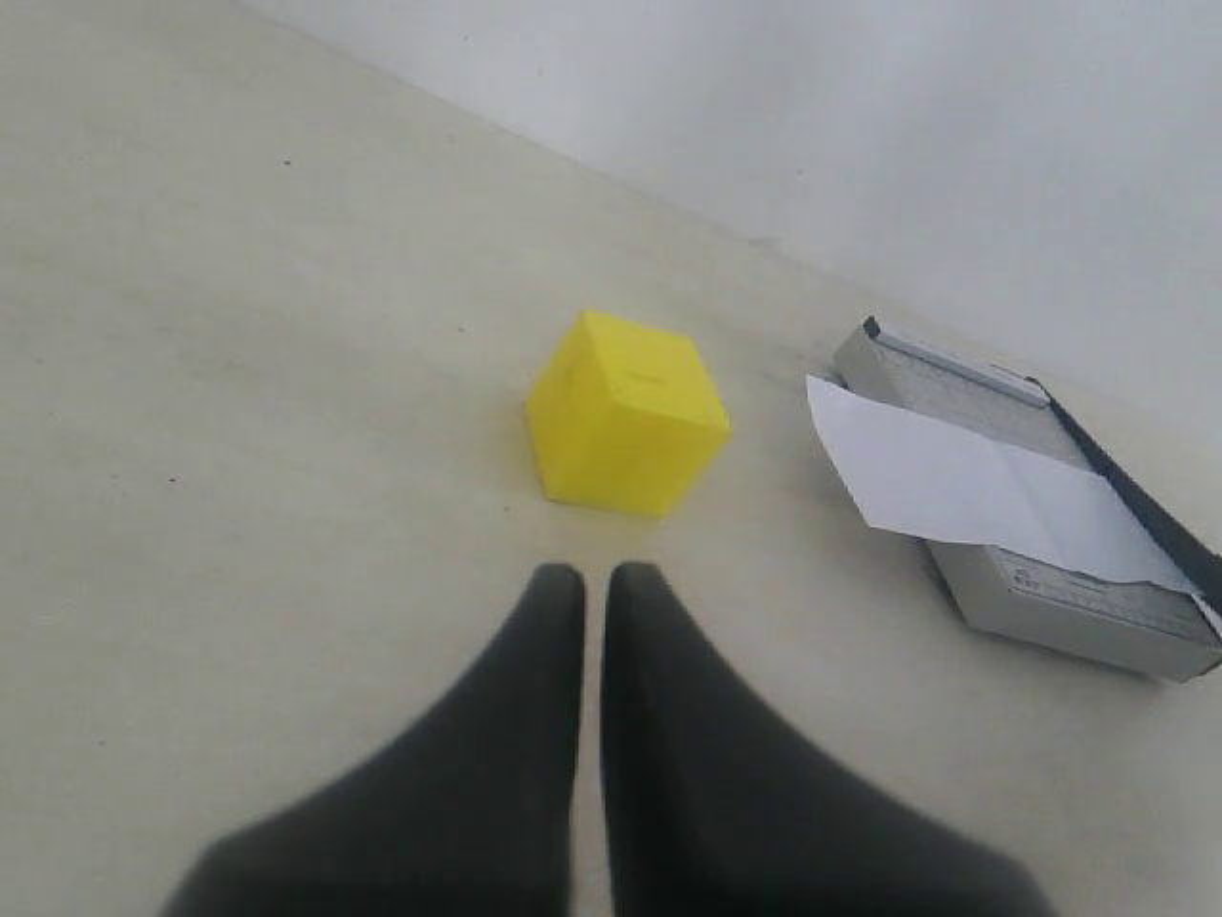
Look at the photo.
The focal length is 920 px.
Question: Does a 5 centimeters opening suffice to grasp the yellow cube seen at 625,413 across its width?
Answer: no

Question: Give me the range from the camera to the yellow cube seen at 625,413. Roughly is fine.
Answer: Somewhere near 36 centimeters.

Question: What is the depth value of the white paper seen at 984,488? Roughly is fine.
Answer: I'd say 53 centimeters.

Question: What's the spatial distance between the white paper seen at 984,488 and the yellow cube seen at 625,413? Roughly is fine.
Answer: I'd say 27 centimeters.

